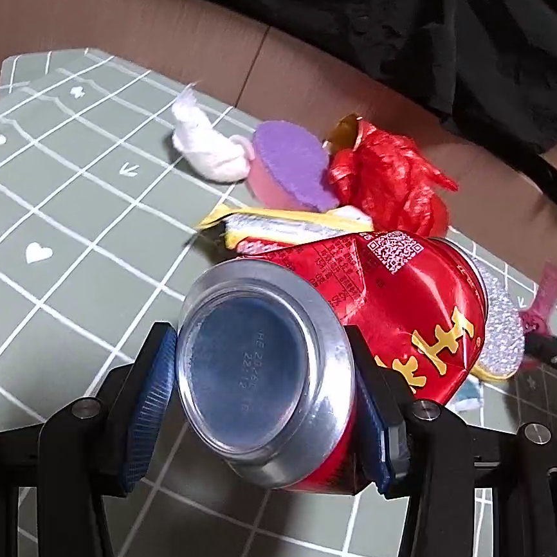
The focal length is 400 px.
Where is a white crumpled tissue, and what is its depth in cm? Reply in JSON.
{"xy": [205, 145], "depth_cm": 27.7}
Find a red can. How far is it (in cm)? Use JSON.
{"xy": [318, 348], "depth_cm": 9.0}
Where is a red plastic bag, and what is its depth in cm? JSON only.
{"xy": [395, 181], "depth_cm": 25.7}
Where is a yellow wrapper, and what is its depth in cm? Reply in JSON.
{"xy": [273, 227], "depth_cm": 21.7}
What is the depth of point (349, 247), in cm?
13.7
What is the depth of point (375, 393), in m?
0.083
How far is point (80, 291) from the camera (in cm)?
19.2
